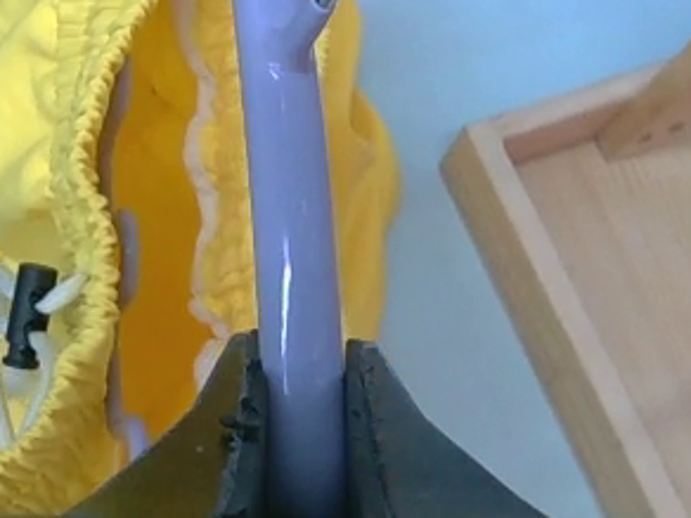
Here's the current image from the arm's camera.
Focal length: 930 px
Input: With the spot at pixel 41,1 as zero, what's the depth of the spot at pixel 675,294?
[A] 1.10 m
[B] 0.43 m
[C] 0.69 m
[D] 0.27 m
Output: [D]
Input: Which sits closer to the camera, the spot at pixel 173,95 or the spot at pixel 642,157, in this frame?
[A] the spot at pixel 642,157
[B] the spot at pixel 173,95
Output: [B]
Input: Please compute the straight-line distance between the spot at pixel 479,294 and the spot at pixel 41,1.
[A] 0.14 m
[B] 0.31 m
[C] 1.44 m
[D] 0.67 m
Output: [B]
